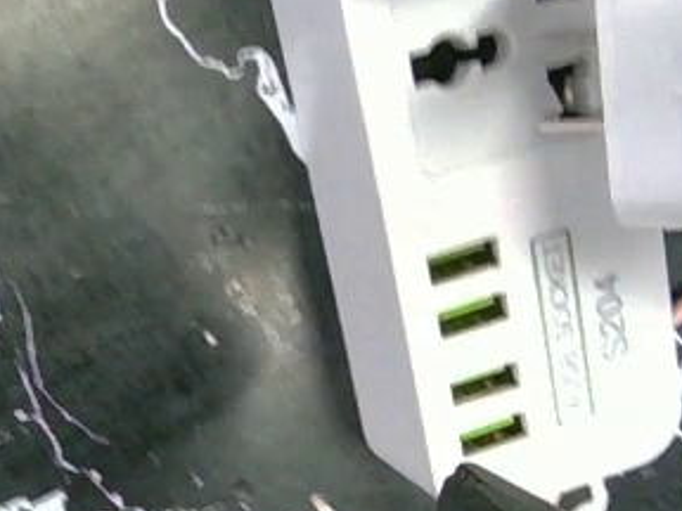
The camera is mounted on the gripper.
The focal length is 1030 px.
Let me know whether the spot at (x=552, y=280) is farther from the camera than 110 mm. yes
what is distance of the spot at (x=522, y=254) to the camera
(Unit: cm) 17.8 cm
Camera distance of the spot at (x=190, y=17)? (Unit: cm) 18.2 cm
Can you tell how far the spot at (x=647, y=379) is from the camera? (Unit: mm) 190 mm
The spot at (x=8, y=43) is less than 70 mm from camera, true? no
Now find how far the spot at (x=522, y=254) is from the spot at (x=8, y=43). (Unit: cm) 9.3 cm
